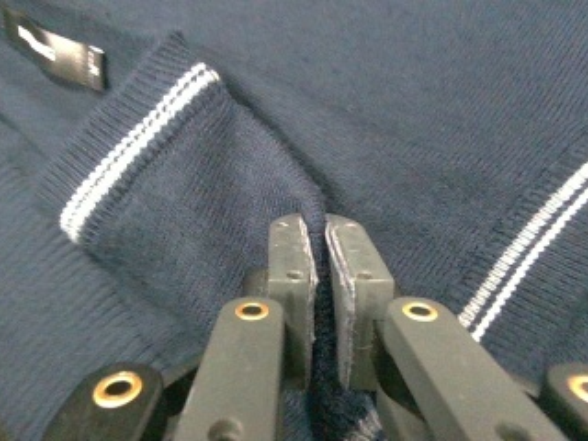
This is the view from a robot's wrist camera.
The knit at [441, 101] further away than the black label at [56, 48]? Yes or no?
no

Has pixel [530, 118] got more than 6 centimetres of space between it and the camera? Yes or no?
yes

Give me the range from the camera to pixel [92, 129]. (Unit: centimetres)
13.3 centimetres

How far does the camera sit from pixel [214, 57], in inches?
6.7 inches

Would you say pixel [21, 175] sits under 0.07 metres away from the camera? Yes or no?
no

